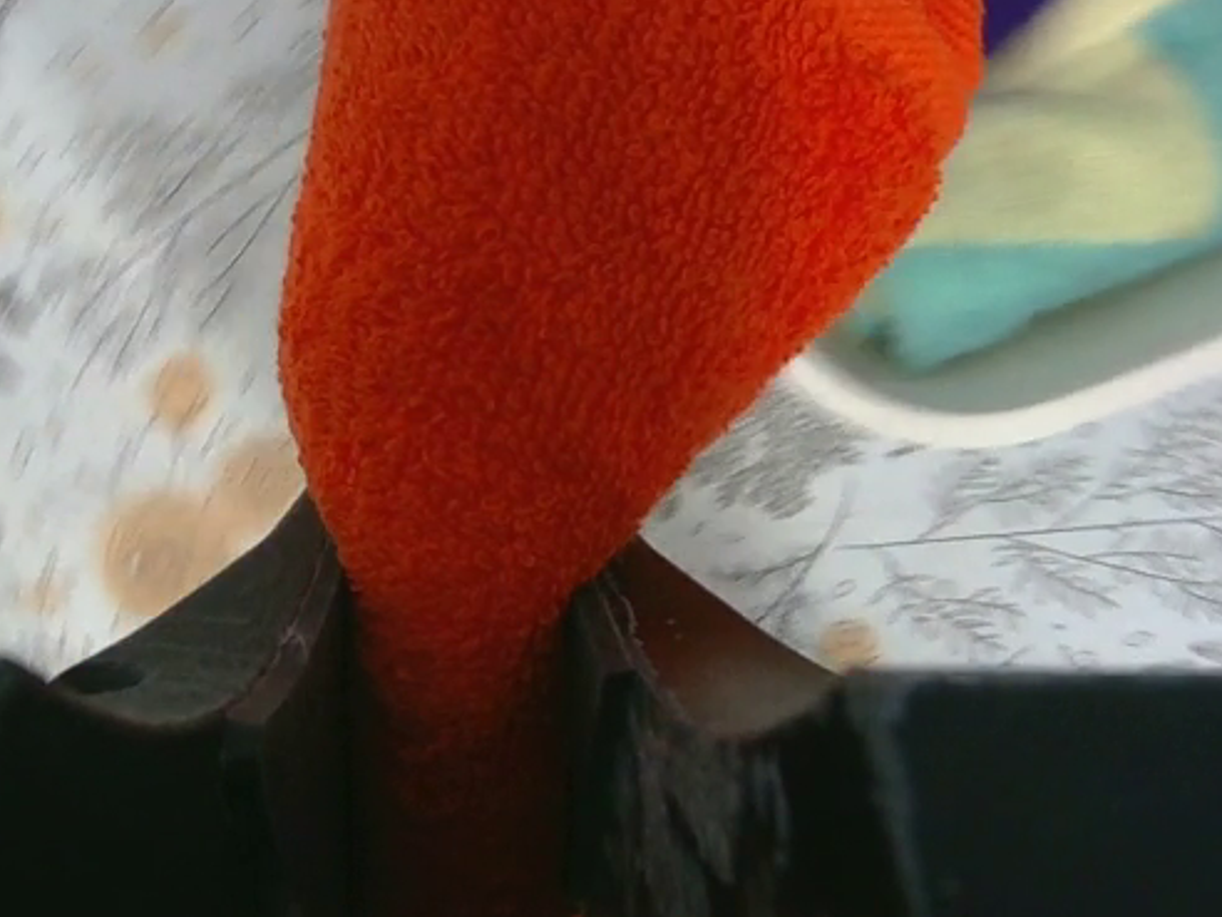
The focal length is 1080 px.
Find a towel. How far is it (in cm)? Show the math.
Position in the image: (1183, 103)
Edge pixels: (1031, 24), (1154, 271)
Apparent size = √((1154 - 1031)² + (271 - 24)²) = 276 px
Actual size ≈ 6.6 cm
Distance from the camera = focal length × actual size / apparent size = 1080 × 6.6 / 276 = 25.8 cm
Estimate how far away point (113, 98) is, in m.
0.321
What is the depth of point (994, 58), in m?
0.249
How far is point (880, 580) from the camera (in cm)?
33.0
